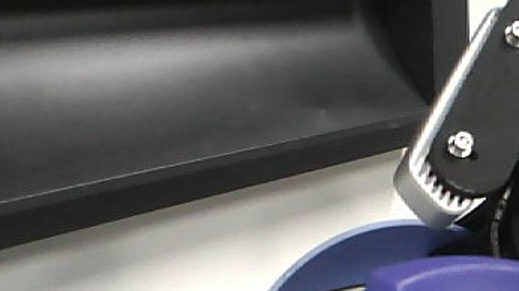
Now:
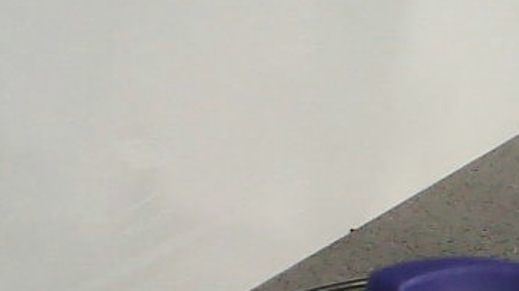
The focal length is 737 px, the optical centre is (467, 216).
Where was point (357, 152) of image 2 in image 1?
out of view
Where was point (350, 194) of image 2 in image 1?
out of view
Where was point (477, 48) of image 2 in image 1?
out of view
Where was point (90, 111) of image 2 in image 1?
out of view
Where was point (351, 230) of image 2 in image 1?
out of view
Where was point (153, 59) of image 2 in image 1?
out of view
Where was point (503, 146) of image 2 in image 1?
out of view
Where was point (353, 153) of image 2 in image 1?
out of view
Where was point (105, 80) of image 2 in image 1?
out of view
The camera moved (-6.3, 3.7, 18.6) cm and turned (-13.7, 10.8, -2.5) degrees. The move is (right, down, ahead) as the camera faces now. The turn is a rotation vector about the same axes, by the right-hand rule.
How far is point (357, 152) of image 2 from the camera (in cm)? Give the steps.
Match in image 1: out of view, so can't triangulate
Depth by eye ~ 47.7 cm
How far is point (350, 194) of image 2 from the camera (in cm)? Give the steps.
Match in image 1: out of view, so can't triangulate
Depth by eye ~ 48.6 cm
